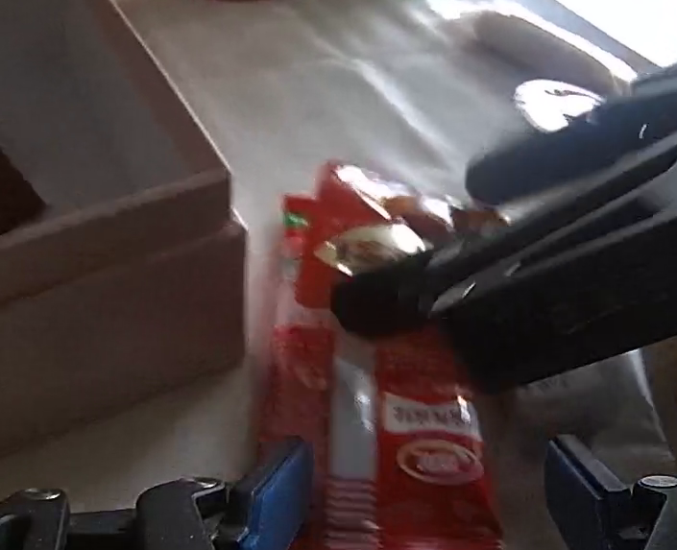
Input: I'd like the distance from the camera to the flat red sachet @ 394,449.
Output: Roughly 17 centimetres from the viewpoint.
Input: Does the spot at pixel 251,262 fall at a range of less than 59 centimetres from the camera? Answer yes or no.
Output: yes
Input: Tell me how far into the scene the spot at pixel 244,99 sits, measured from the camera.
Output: Roughly 32 centimetres from the viewpoint.
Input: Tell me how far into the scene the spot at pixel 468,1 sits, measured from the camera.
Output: Looks like 43 centimetres.
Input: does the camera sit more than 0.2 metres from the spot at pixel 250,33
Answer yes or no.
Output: yes
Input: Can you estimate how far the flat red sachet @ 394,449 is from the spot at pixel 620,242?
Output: ~9 centimetres
